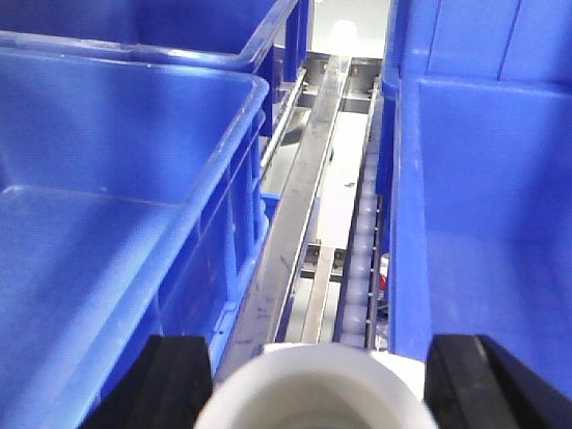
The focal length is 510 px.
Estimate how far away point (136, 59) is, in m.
0.514
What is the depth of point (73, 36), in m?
0.731
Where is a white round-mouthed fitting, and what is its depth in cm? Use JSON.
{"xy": [312, 416], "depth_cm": 10.1}
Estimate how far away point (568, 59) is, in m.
0.474
